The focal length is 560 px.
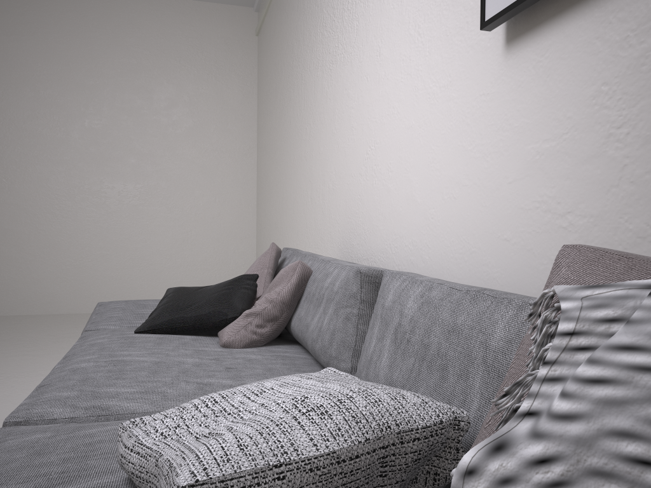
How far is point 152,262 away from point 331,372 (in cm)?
513

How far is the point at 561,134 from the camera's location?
1.21m

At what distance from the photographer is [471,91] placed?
62.1 inches

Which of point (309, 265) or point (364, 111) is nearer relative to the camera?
point (309, 265)

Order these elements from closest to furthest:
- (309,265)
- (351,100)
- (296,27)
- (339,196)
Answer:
(309,265) → (351,100) → (339,196) → (296,27)

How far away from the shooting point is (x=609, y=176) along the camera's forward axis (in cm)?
107

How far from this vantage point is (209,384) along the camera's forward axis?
147 cm

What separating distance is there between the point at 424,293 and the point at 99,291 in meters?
5.22

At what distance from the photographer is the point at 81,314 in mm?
5546

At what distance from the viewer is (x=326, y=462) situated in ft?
2.11

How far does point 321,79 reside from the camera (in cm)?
327

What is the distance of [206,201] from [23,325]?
2.04m

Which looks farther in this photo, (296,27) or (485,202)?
(296,27)

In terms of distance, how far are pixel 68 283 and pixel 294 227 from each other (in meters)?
2.85

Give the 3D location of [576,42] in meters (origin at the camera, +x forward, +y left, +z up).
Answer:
(1.16, -0.47, 0.42)

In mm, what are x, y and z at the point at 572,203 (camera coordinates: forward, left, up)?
(1170, -466, 85)

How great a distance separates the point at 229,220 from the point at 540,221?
5.01 metres

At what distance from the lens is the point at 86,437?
108cm

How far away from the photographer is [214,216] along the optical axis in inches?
234

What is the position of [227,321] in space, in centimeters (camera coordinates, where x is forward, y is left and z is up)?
(201, 43, -28)

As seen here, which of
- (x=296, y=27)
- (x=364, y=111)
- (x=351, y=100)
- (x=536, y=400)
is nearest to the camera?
(x=536, y=400)

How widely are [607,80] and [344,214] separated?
1.80 meters
